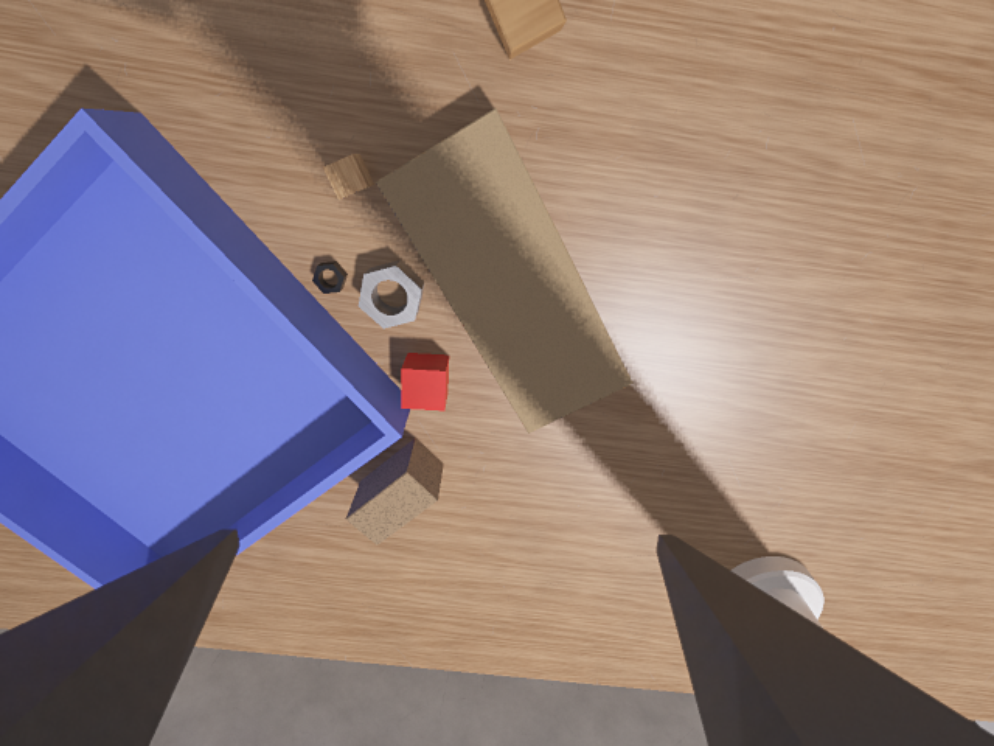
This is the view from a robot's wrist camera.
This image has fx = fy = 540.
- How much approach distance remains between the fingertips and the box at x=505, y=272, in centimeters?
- 25 cm.
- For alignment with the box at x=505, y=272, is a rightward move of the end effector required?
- Yep.
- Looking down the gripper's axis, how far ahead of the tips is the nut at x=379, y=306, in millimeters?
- 262 mm.
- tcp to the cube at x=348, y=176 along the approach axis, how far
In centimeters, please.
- Roughly 25 cm.
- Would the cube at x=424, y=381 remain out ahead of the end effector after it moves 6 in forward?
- Yep.
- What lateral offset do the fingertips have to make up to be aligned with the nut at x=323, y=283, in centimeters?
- From here, 11 cm left.
